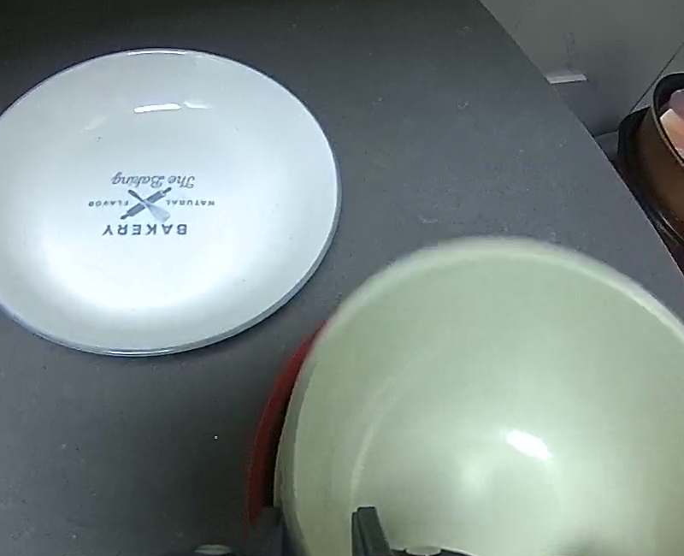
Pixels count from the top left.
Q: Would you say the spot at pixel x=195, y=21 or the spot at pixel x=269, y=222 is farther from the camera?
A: spot at pixel x=195, y=21
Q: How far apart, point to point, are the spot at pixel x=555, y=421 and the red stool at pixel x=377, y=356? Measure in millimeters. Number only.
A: not visible
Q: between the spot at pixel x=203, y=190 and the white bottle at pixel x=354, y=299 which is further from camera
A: not in this picture
